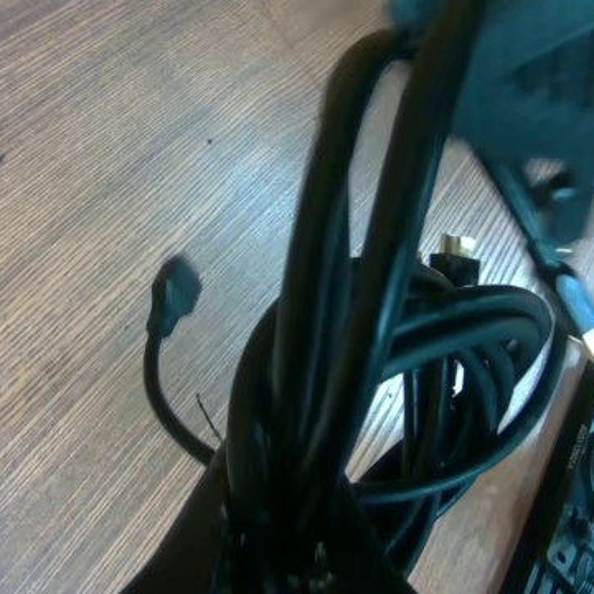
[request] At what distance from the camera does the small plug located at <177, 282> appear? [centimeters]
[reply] 31.9
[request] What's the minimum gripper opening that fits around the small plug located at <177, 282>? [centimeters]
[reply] 2.6
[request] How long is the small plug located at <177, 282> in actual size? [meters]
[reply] 0.047
